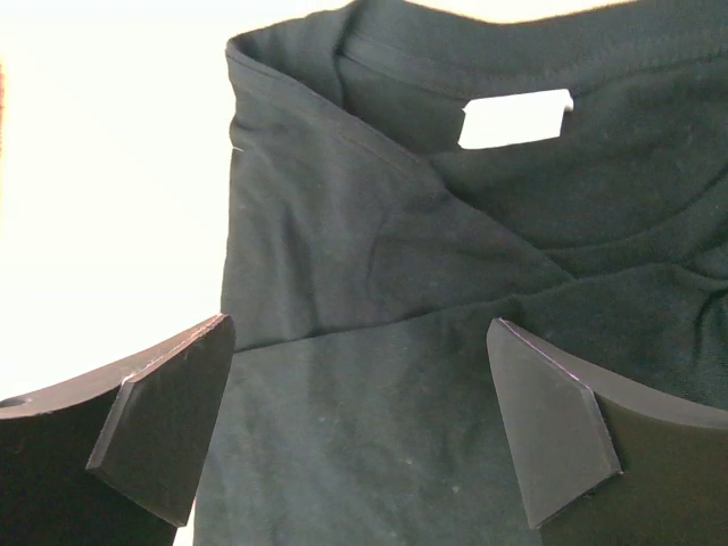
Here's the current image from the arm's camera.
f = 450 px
- Tell me the distance from the viewpoint to pixel (35, 166). Give it in centimetres.
- 32.5 cm
- Tell me the distance from the viewpoint to pixel (291, 451). Give it in centimetres.
- 21.0 cm
- Tell me the distance from the viewpoint to pixel (84, 51). Give it in centimetres.
- 28.8 cm
- Tell me the distance from the viewpoint to pixel (635, 198). Give it in centimetres.
- 13.6 cm
- Tell me the distance from the viewpoint to pixel (41, 317). Give it in centimetres.
- 32.8 cm
- Tell me the distance from the viewpoint to pixel (468, 241). Give it in centimetres.
- 16.3 cm
